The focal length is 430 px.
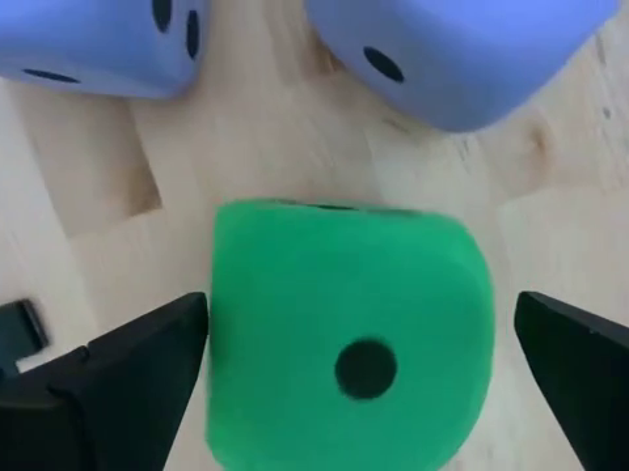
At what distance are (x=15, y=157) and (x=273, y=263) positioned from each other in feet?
0.478

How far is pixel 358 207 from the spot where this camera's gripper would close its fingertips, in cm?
8.8

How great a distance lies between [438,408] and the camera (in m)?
0.108

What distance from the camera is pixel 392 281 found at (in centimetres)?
10.6

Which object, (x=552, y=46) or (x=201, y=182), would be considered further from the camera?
(x=201, y=182)

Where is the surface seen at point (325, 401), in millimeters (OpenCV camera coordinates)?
(3, 42, 108)

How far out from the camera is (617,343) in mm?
75

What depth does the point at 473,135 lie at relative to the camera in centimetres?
18.8

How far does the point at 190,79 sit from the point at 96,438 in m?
0.144

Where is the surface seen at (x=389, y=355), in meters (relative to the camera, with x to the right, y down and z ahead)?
(0.019, 0.030, 0.108)

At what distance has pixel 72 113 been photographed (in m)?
0.181

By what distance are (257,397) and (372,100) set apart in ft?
0.433

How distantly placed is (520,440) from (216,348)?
178 mm

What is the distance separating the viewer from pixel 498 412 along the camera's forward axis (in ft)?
0.676

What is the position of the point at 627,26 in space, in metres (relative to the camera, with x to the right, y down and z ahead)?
(0.136, -0.091, 0.184)

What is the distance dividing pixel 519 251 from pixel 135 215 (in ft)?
0.569

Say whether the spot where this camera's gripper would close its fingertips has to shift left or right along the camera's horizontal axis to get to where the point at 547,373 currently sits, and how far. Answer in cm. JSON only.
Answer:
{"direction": "right", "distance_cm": 4.0}

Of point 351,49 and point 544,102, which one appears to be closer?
point 351,49

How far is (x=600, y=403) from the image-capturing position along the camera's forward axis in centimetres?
7.8

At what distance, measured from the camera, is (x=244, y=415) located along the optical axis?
10.7 cm

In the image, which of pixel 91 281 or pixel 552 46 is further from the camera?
pixel 91 281

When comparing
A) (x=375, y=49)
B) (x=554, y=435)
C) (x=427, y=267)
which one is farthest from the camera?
(x=554, y=435)

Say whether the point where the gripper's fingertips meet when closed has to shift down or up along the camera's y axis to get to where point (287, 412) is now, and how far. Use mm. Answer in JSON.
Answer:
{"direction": "down", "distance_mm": 25}

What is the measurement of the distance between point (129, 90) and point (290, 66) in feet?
0.213

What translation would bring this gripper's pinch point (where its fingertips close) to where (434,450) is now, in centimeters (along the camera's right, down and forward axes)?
(1.9, 3.6, 0.0)

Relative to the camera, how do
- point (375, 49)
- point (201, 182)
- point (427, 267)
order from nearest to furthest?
point (427, 267) → point (375, 49) → point (201, 182)

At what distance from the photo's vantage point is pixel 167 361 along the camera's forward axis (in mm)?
85
